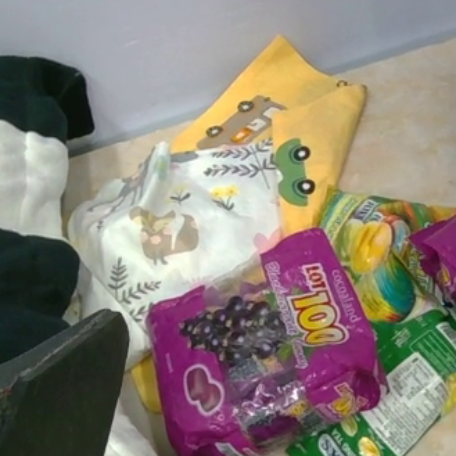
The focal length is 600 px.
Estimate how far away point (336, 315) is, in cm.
41.8
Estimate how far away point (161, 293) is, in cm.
51.6
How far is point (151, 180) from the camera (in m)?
0.562
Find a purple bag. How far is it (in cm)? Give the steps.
Position in the image: (264, 343)
Edge pixels: (162, 401), (361, 307)
Size in pixels = sqrt((361 - 162)**2 + (401 - 307)**2) = 220 px
True size ~ 15.3 cm
Distance = focal length * true size / size in pixels = 600 * 15.3 / 220 = 41.7 cm
